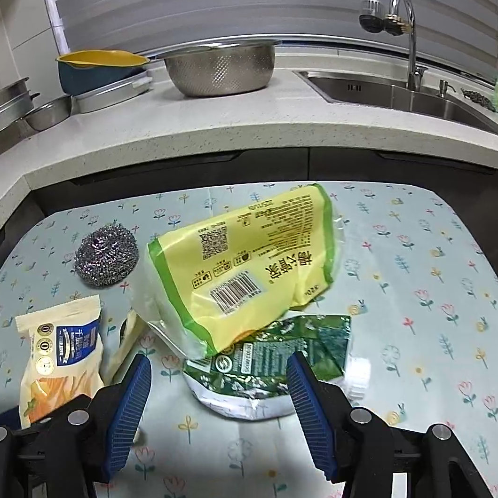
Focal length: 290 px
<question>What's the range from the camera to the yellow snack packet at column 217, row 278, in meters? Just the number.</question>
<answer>0.193</answer>
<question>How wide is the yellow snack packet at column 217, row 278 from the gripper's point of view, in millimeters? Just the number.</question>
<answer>79</answer>
